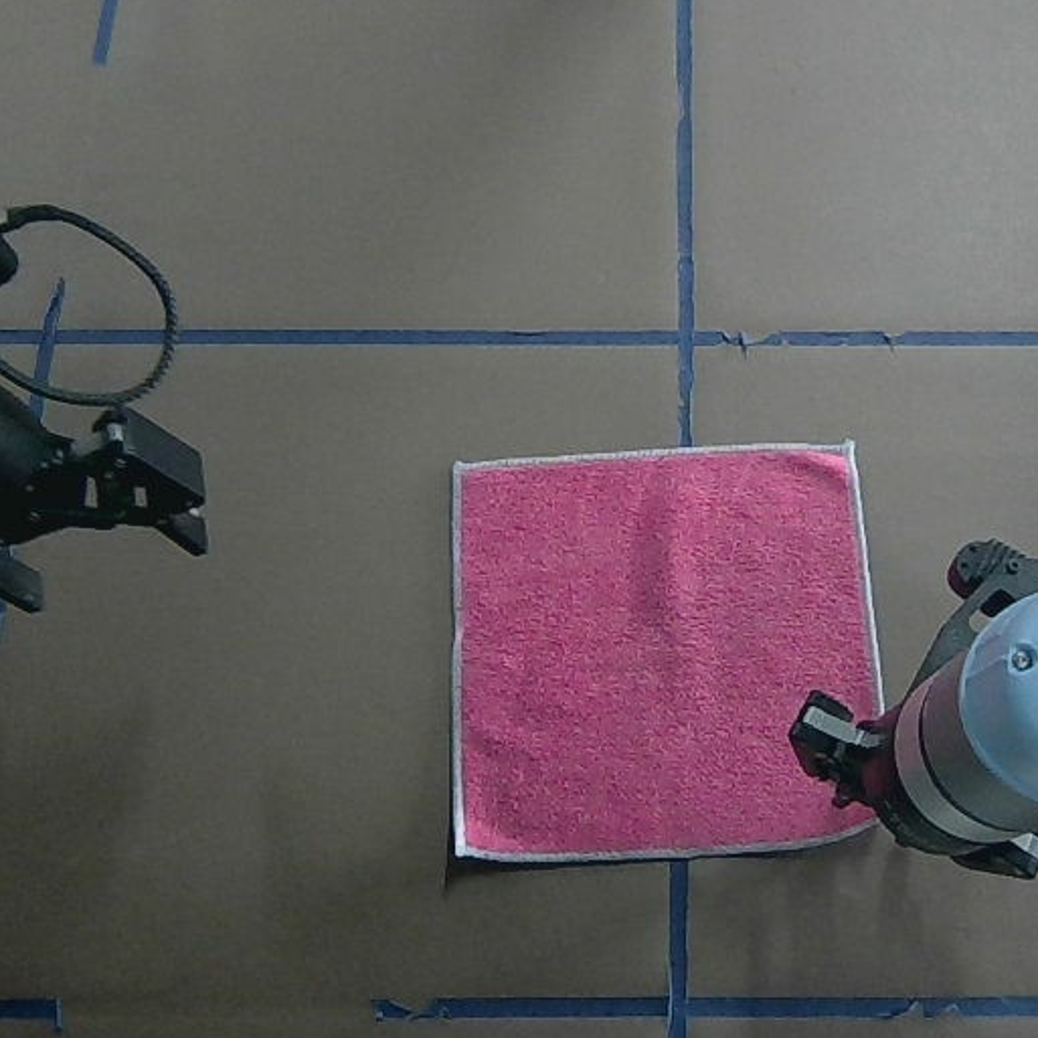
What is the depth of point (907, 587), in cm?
84.2
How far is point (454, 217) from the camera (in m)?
0.93
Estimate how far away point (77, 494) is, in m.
0.64
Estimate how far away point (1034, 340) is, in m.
0.90
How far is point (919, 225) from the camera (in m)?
0.93
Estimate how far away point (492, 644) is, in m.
0.82
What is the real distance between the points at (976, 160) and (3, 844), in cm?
72.4
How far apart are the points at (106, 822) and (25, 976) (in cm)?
8.7
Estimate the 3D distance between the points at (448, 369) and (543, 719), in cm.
23.4
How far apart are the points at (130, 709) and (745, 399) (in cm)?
40.7
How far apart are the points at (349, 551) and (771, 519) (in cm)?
25.5
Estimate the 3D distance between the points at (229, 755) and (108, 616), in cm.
11.5
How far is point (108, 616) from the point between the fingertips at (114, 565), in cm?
12.3
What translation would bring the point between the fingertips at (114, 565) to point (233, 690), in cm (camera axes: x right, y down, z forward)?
2.8, 7.6, 9.5
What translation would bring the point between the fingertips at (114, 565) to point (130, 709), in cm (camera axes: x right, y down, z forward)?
-3.0, 8.7, 9.3
